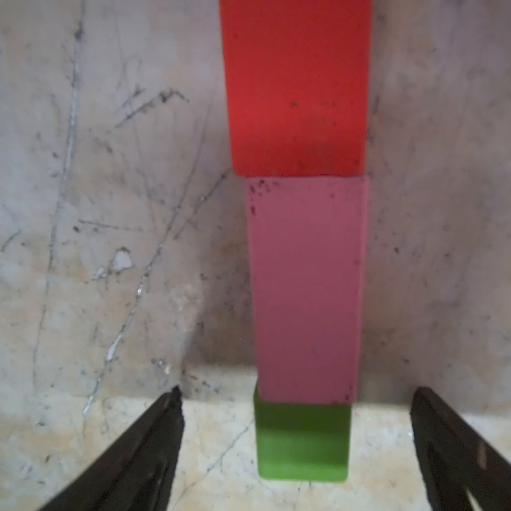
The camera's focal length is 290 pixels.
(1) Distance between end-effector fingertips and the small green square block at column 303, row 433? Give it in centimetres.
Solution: The fingertips are 0.7 cm from the small green square block at column 303, row 433.
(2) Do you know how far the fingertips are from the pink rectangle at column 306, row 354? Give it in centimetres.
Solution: The pink rectangle at column 306, row 354 is 3.0 cm away.
